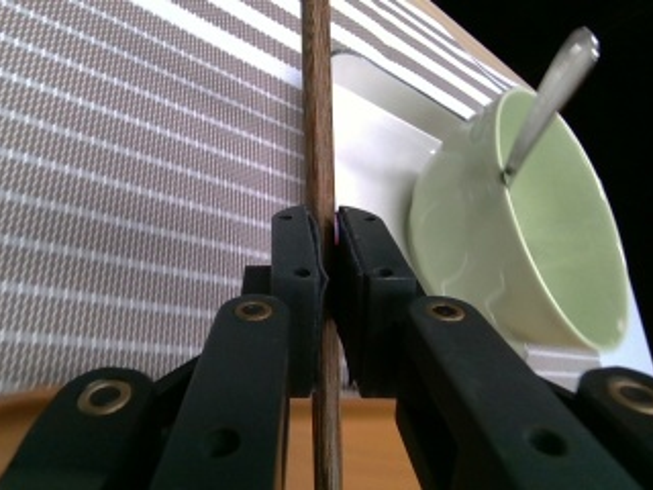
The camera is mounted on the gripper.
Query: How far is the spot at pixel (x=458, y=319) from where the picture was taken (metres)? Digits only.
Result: 0.071
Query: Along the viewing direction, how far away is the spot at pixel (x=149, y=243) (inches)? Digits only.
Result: 5.5
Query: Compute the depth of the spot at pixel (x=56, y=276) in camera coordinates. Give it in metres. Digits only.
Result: 0.119
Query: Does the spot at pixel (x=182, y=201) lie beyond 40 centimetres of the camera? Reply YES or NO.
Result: NO
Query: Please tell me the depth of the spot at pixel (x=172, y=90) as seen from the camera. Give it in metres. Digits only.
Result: 0.162
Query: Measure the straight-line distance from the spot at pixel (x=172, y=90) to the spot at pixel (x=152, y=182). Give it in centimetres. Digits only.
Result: 4.0
